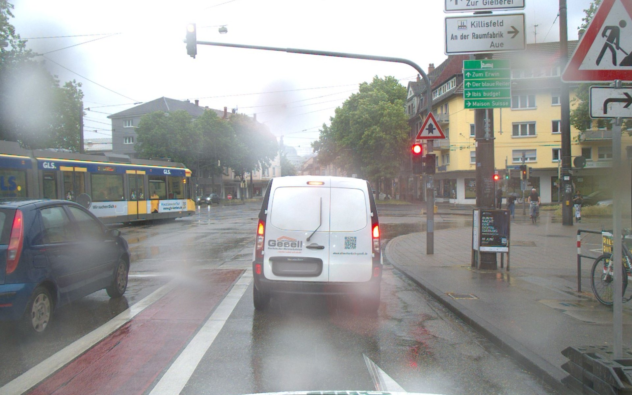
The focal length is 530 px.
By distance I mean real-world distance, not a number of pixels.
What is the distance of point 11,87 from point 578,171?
174 feet

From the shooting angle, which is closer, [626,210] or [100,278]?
[100,278]

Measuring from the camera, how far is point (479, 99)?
11.5 meters

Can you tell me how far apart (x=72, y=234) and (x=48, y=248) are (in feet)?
1.43

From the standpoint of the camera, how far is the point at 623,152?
5349cm

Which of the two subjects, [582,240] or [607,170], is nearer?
[582,240]

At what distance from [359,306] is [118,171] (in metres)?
21.5

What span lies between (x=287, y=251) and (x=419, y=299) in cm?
252

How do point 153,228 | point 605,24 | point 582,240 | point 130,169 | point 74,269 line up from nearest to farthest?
1. point 605,24
2. point 74,269
3. point 582,240
4. point 153,228
5. point 130,169

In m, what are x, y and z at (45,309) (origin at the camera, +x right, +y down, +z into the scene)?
(-2.96, 1.18, 5.71)

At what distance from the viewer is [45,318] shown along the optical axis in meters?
5.67

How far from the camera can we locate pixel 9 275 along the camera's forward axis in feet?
17.5

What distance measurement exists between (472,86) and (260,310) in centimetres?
719

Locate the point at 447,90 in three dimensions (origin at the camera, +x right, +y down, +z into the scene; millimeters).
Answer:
(2789, -2191, 11767)

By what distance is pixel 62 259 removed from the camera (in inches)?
234

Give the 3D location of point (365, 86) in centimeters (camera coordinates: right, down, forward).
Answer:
(100, -231, 1200)

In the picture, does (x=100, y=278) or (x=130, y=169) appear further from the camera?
(x=130, y=169)

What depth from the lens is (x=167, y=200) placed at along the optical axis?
29.3 m

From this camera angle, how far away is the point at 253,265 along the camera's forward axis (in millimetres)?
6796

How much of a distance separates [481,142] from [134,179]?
64.8ft

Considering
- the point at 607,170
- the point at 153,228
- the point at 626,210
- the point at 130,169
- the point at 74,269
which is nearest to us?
the point at 74,269

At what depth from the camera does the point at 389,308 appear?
22.2ft

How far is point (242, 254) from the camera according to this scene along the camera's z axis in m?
6.77
